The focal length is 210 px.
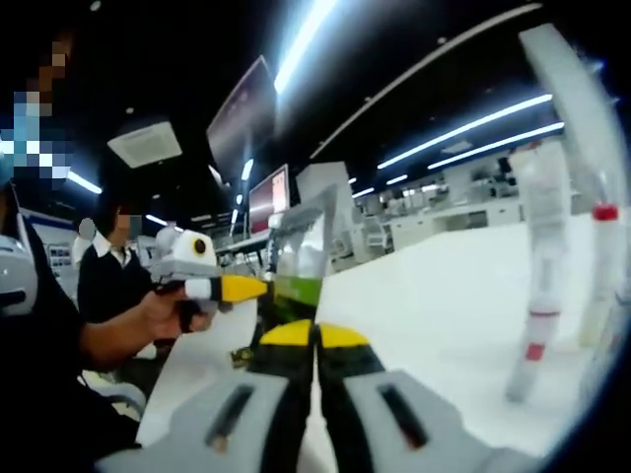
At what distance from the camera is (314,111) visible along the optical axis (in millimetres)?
2953

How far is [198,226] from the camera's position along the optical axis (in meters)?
4.87

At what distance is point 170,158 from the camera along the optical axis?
8.398 feet

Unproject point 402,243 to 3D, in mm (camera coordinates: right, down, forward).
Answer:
(1308, 165, 2888)

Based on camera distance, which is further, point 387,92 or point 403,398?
point 387,92

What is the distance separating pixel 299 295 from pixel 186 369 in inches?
9.99

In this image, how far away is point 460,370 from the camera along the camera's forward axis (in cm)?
14.1

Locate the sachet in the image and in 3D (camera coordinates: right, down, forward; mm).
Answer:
[299,258], at (-12, 20, 158)

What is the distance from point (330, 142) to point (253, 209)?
12.433ft

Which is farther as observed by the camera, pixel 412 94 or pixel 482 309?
pixel 412 94

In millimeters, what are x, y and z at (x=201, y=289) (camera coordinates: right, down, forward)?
(-126, 63, 201)

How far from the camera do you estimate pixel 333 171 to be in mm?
5119

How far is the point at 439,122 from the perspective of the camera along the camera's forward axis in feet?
11.21

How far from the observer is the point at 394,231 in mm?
3008

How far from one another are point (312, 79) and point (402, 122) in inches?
91.22

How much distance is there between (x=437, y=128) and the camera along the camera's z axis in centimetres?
362.2

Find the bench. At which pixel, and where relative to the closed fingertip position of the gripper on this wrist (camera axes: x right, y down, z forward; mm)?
(444, 305), offset (213, 72, 165)

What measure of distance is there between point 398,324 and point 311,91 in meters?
3.00

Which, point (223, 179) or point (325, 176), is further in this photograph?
point (325, 176)
